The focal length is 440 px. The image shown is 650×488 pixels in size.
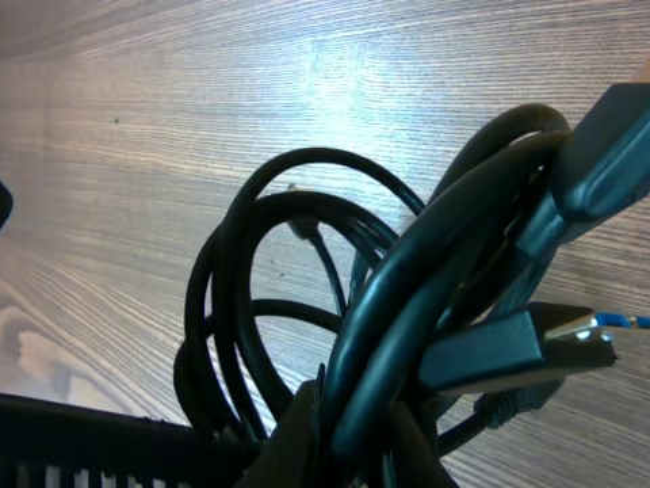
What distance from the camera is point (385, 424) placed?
7.3 centimetres

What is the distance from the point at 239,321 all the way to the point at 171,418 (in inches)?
12.58

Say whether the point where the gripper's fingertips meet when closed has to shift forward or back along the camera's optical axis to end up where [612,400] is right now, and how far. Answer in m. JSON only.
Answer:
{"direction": "forward", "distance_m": 0.100}

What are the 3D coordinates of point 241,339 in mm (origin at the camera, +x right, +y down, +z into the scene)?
(-22, 25, 119)

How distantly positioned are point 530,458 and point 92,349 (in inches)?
16.62

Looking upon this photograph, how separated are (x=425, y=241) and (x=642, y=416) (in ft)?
0.645

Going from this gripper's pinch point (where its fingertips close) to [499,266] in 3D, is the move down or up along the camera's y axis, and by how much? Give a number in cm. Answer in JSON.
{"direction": "up", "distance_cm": 3.1}

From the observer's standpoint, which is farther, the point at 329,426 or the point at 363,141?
the point at 363,141

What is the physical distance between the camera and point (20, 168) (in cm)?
54.3

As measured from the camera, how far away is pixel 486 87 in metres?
0.222

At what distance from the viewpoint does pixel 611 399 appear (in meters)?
0.195

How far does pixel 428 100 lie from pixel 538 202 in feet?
0.624

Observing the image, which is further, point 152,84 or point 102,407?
point 102,407

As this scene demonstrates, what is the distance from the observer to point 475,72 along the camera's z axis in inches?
8.87

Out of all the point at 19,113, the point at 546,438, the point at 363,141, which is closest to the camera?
the point at 546,438

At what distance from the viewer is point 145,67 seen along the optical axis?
39.3 cm

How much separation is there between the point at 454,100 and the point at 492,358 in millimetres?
197

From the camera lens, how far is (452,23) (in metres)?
0.231

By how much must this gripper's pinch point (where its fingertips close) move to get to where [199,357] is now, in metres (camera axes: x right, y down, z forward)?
(-0.040, -0.004, 0.027)

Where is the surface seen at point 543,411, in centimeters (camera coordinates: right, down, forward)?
(11.0, 8.4, 21.3)

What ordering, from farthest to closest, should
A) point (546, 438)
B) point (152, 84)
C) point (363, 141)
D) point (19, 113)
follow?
point (19, 113), point (152, 84), point (363, 141), point (546, 438)

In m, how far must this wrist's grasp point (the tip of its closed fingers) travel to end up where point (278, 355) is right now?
0.228

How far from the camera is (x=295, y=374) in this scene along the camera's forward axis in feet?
1.004

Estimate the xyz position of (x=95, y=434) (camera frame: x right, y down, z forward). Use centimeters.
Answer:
(-4.8, 4.0, 9.4)

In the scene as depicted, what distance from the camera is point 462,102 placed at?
23.0 centimetres
